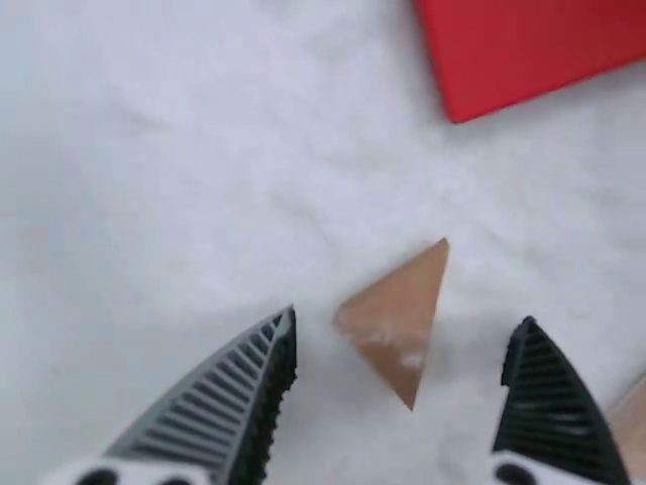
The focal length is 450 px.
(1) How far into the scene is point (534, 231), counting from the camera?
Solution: Roughly 4.5 inches.
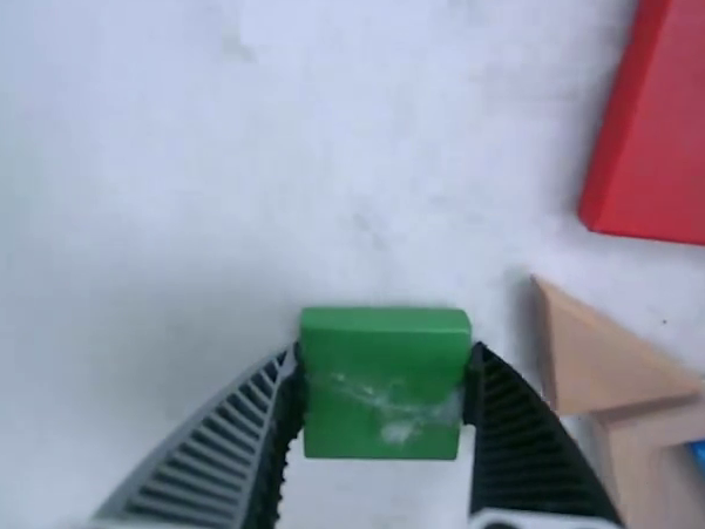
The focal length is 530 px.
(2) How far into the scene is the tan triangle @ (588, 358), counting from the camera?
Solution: Roughly 4.4 inches.
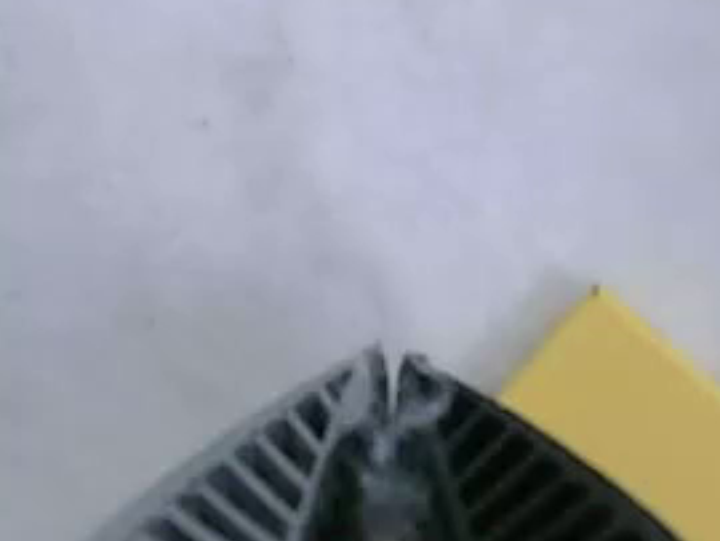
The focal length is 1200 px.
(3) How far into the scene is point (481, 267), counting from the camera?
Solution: Roughly 5.8 inches.
